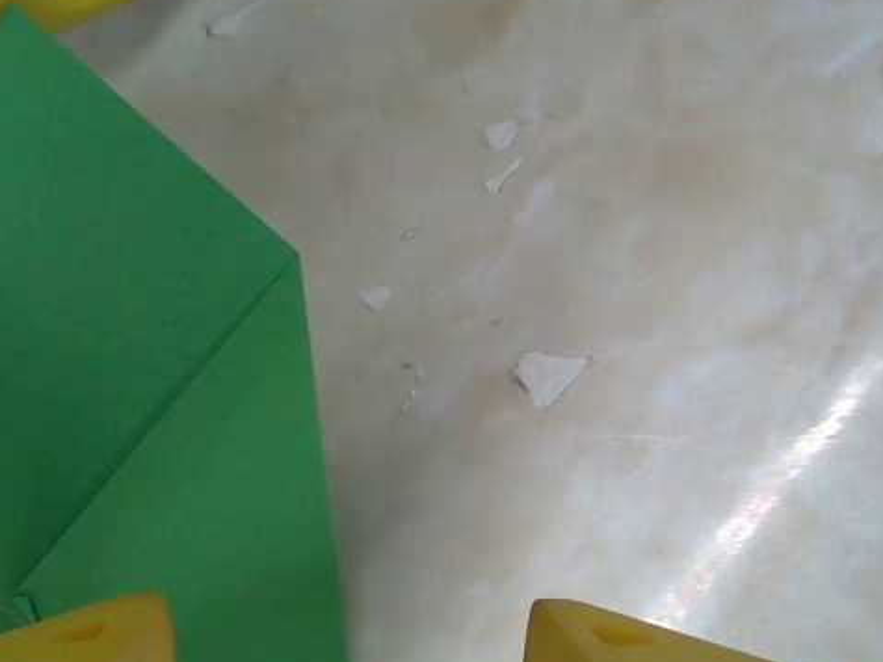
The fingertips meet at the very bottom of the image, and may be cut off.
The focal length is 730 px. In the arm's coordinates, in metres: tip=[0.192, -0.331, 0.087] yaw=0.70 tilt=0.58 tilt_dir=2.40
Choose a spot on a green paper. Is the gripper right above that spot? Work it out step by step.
Green paper: pixel (34, 343)
Where the gripper would land: (374, 556)
Error right in the image ≈ -0.060 m
Error up in the image ≈ 0.042 m
Image right, in the arm's axes = (cos(yaw), sin(yaw)) = (cos(0.70), sin(0.70)) = (0.765, 0.644)
Image up, in the arm's axes = (-sin(yaw), cos(yaw)) = (-0.644, 0.765)
Move = error right × image right + error up × image up = -0.060 × (0.765, 0.644) + 0.042 × (-0.644, 0.765) = (-0.073, -0.007) m
Goal = tip + move = (0.192, -0.331) + (-0.073, -0.007) = (0.119, -0.338) m
Distance to move = √((-0.073)² + (-0.007)²) = 0.073 m
Lined up (within 0.02 m)? 0.073 ≥ 0.02, so no
